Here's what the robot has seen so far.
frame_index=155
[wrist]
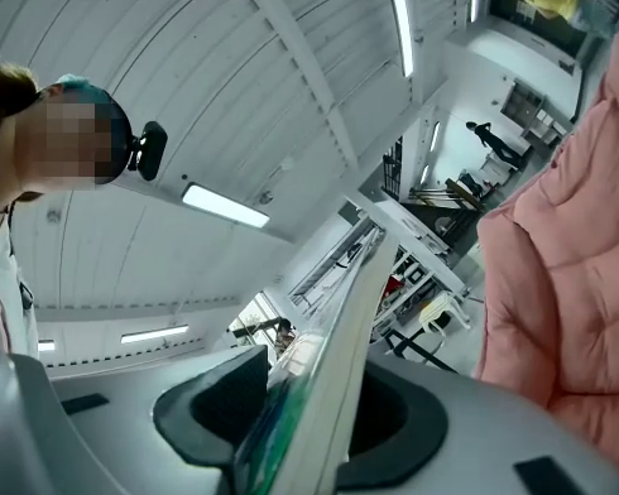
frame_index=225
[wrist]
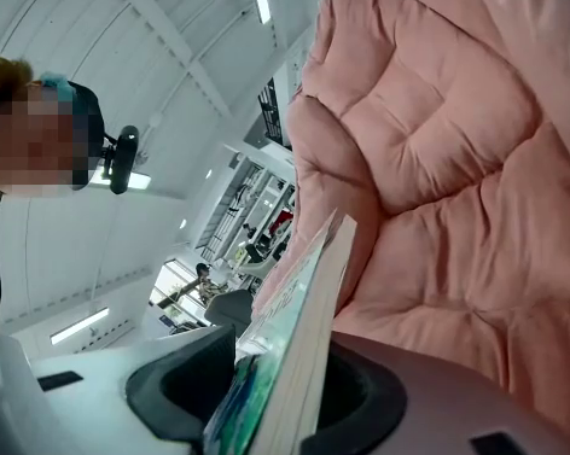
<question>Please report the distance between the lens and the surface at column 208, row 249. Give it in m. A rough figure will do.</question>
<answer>3.4 meters</answer>
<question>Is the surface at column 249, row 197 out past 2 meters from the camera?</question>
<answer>Yes</answer>
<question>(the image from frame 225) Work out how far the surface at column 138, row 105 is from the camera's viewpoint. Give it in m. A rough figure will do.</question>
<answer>1.6 meters</answer>
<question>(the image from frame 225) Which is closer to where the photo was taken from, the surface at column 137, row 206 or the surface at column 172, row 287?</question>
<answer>The surface at column 137, row 206</answer>
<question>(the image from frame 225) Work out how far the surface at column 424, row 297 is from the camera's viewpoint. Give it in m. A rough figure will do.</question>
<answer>0.2 meters</answer>
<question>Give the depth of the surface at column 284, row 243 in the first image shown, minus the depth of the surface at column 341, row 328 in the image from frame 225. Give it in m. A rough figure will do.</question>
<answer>3.3 meters</answer>
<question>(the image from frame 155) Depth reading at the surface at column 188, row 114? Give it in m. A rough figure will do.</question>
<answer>1.3 meters</answer>
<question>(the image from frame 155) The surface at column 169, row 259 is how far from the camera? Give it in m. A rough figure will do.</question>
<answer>2.2 meters</answer>
